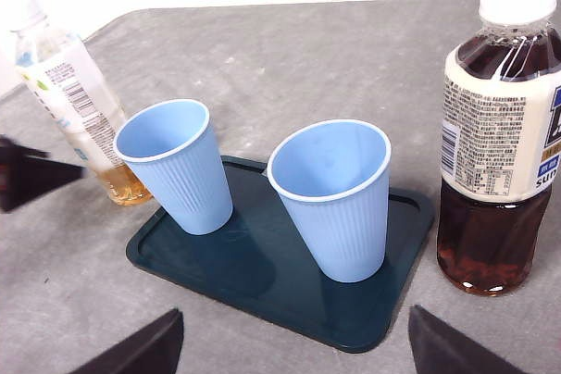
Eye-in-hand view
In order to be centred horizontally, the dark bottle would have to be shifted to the left.
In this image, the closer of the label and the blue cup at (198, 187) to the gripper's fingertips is the blue cup.
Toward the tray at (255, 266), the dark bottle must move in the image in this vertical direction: down.
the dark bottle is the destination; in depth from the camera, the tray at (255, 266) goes closer
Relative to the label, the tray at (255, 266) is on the right in the image.
